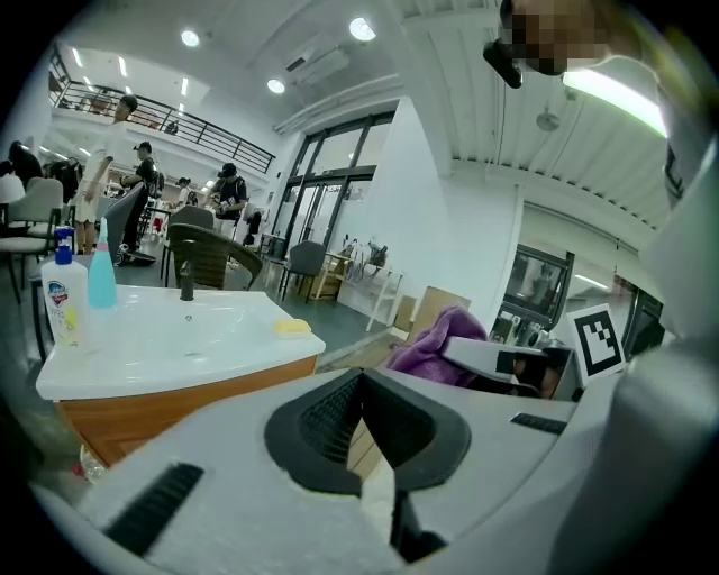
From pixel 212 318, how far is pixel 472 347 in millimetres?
550

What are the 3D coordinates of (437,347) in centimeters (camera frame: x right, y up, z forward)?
(7.6, -6.1, 14.9)

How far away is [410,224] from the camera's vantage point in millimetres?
2437

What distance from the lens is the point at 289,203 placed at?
455.9 cm

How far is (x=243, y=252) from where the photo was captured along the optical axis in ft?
2.209

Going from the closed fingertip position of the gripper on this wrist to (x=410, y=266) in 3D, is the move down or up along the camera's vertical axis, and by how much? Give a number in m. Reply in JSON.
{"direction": "up", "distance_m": 0.307}

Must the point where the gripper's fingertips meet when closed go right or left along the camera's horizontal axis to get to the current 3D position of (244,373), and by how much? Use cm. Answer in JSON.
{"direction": "left", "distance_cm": 23.1}

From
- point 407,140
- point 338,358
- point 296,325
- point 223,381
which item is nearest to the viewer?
point 223,381

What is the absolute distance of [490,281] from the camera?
1843mm

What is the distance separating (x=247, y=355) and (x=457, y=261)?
7.912ft

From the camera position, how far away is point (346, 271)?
2.708 m

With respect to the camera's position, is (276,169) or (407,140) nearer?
(407,140)

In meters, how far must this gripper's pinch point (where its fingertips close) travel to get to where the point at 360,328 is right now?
1.894

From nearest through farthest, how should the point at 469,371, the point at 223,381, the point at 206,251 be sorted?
the point at 469,371
the point at 223,381
the point at 206,251

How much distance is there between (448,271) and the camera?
2.135 meters

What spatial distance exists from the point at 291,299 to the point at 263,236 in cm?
331.5

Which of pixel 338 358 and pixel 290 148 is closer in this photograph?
pixel 338 358

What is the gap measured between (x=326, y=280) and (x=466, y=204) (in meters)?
2.329

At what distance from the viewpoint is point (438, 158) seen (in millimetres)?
1839

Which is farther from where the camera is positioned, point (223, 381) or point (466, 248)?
point (466, 248)

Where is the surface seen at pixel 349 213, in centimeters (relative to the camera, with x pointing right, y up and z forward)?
(-18.4, 151.7, 350.0)

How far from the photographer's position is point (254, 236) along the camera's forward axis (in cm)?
467.6

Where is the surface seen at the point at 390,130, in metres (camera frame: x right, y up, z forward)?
(0.638, 3.067, 2.670)

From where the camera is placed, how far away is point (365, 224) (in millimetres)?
2859

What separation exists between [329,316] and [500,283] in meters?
2.183

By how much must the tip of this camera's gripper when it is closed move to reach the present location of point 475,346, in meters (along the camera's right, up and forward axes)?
(0.100, -0.004, 0.023)

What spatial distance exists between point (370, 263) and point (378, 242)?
0.925 meters
